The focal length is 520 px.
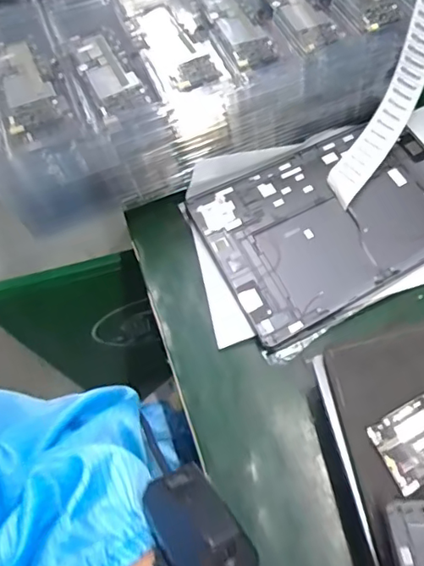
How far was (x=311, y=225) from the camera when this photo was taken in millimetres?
492

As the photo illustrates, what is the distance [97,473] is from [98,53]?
361mm

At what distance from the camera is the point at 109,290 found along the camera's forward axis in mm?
784

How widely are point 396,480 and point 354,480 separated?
2.6 centimetres

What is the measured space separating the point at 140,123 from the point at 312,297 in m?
0.209

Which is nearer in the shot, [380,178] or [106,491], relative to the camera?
[106,491]

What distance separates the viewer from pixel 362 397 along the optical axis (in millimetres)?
364

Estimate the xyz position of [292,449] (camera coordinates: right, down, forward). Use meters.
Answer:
(0.065, 0.124, 0.420)

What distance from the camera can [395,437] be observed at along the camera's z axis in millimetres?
349

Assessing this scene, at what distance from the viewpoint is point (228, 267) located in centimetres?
47.9

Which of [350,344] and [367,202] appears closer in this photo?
[350,344]

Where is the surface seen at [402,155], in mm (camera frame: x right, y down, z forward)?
(201, -134, 511)

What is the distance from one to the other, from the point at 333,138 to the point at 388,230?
124 millimetres

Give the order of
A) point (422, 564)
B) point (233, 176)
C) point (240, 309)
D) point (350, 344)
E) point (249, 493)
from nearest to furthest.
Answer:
point (422, 564), point (350, 344), point (249, 493), point (240, 309), point (233, 176)

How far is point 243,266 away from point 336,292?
8.8 cm

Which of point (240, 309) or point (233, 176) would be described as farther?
point (233, 176)

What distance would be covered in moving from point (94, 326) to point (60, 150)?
1.443 ft

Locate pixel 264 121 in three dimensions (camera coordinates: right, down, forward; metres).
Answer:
(0.049, -0.151, 0.466)

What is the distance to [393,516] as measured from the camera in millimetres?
323

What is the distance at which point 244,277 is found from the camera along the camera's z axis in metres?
0.474

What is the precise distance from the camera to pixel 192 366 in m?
0.461

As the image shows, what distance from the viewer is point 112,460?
0.333 metres

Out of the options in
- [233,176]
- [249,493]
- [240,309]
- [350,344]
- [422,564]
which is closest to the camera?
[422,564]
